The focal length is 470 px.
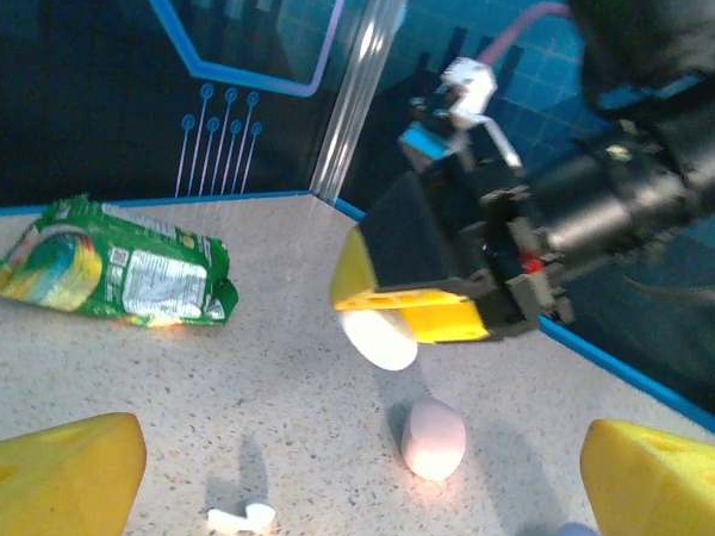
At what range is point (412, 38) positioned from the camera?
686mm

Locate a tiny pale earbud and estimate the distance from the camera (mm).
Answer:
[241,522], 229 mm

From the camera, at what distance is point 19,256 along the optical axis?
0.310m

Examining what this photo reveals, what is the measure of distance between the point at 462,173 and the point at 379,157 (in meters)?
0.573

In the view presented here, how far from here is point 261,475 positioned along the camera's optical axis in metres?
0.263

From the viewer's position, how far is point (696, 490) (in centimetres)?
6.4

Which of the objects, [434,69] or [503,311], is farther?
[434,69]

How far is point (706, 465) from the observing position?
69 millimetres

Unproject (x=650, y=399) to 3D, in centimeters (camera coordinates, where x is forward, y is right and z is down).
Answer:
(51.6, 32.9, 14.8)

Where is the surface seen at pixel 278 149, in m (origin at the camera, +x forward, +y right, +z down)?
(0.694, -0.118, -0.177)

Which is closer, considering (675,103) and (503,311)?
(675,103)

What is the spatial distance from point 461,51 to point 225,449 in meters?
0.602

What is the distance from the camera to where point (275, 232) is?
57.0cm

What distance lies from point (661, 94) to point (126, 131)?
488 millimetres

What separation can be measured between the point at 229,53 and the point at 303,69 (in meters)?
0.132

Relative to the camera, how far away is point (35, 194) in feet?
1.488

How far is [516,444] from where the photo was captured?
36.6 cm

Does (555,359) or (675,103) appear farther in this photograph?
(555,359)
